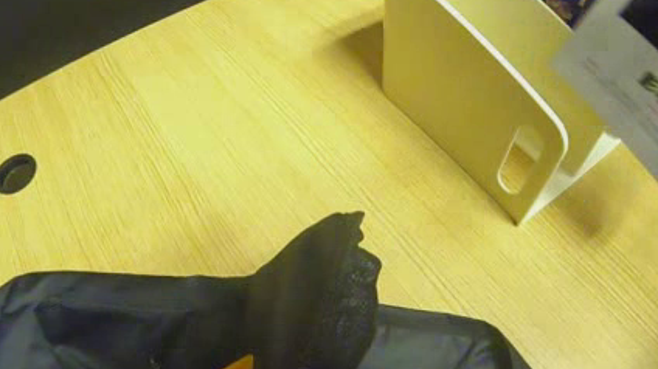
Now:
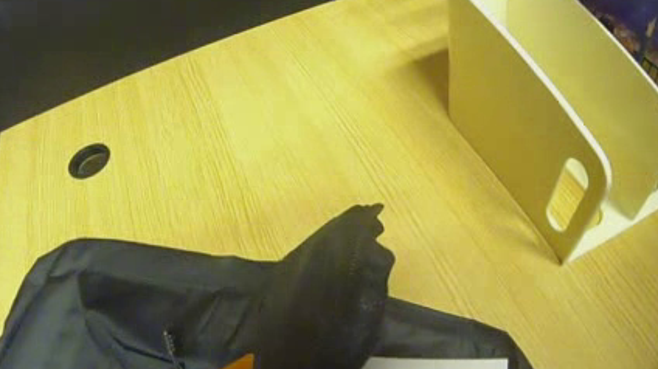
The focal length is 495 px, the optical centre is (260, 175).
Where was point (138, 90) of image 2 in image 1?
[56, 92]
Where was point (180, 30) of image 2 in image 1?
[93, 25]
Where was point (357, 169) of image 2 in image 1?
[301, 153]
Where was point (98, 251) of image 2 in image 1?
[52, 283]
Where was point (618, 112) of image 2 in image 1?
[561, 78]
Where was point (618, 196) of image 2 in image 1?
[569, 156]
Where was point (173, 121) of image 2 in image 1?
[98, 122]
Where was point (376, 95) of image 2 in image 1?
[306, 76]
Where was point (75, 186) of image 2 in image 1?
[4, 203]
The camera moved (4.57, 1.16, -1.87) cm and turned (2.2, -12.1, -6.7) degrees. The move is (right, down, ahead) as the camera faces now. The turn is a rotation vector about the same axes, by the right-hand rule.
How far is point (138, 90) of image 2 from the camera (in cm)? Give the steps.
In image 1: (56, 92)
Lens distortion: too large to triangulate
Depth by eye ~ 64.5 cm
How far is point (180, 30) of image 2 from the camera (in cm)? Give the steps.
In image 1: (93, 25)
Lens distortion: too large to triangulate
Depth by eye ~ 61.3 cm
